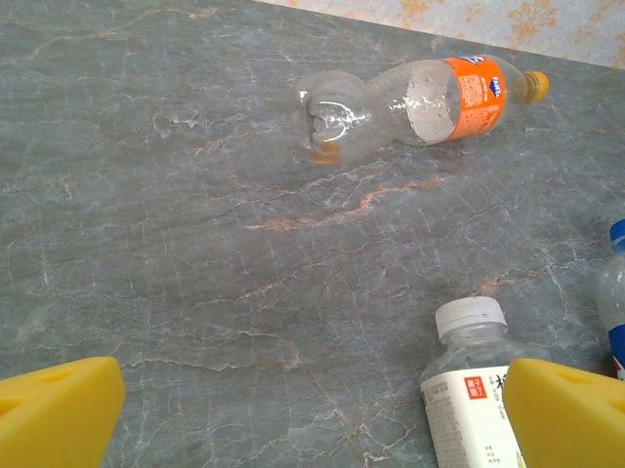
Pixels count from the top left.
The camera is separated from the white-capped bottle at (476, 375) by 20.1cm.
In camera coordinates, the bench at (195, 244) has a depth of 26.8cm.
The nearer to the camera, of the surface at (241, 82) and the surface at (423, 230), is the surface at (423, 230).
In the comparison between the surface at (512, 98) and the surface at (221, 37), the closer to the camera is the surface at (512, 98).
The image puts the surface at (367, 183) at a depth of 32.3cm.
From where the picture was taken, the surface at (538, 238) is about 32.1cm away.
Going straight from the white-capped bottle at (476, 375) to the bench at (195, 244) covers 19.2cm.
